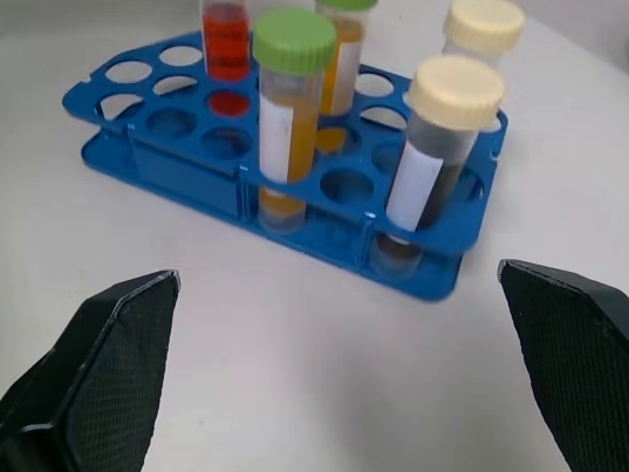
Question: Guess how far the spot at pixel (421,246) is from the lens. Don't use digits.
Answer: two hundred twenty-four millimetres

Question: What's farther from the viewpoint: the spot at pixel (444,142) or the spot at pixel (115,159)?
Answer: the spot at pixel (115,159)

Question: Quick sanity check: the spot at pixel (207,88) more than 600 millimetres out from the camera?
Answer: nope

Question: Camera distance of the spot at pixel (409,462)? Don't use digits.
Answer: one hundred ninety-four millimetres

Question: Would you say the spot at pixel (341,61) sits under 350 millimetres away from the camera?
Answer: yep

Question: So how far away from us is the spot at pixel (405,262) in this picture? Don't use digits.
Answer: two hundred forty-three millimetres

